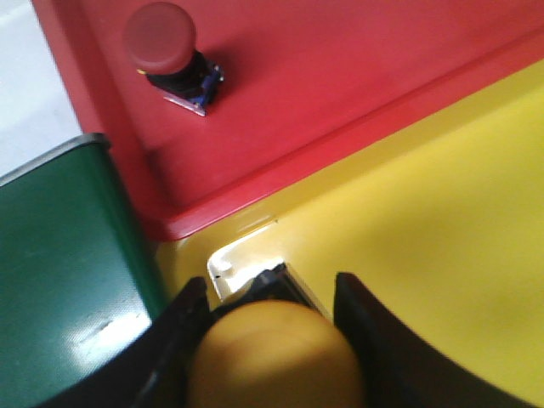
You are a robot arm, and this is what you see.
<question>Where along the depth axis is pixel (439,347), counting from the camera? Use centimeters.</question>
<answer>~25.5 centimeters</answer>
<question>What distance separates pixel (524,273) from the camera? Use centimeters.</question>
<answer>~25.5 centimeters</answer>
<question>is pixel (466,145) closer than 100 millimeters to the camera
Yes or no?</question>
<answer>no</answer>
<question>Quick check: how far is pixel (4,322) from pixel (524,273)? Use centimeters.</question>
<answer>~29.7 centimeters</answer>
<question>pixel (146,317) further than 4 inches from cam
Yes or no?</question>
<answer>yes</answer>
